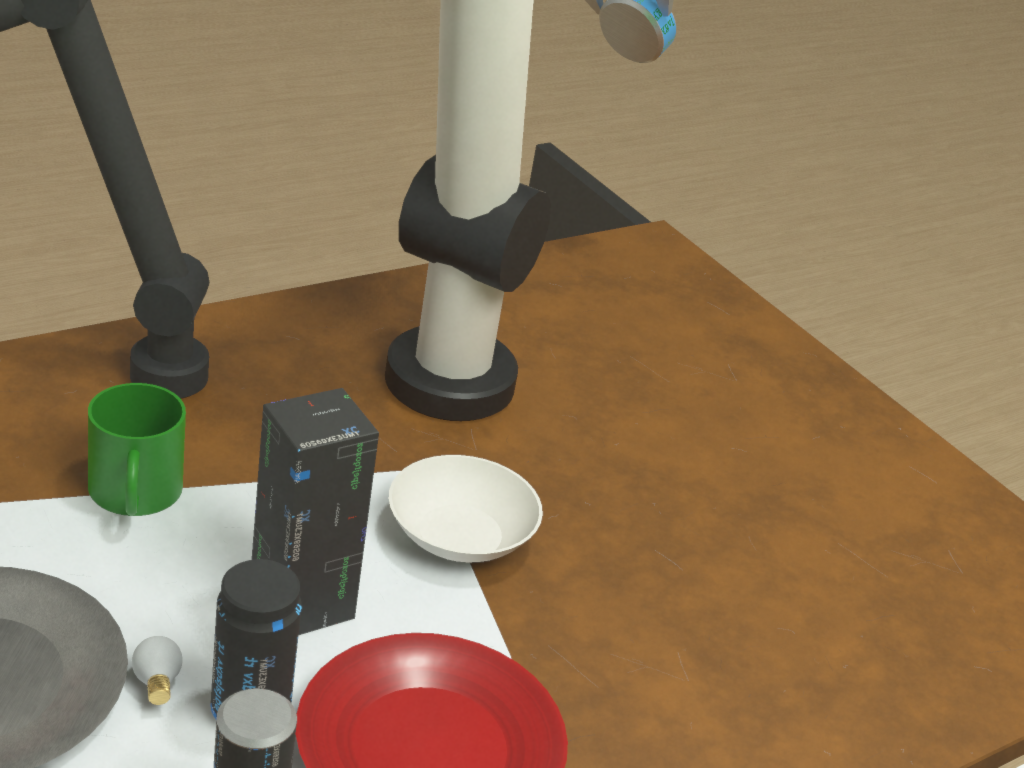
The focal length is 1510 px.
the bowl at column 465, row 507 vs the box at column 316, row 499, which is further away
Tell me briefly.
The bowl.
Is the bulb at column 157, row 666 less than 2.1 feet out from the lens?
no
how far away is the mug at column 136, row 461 from the camera in this shot
Tell me briefly.
Looks like 4.3 feet.
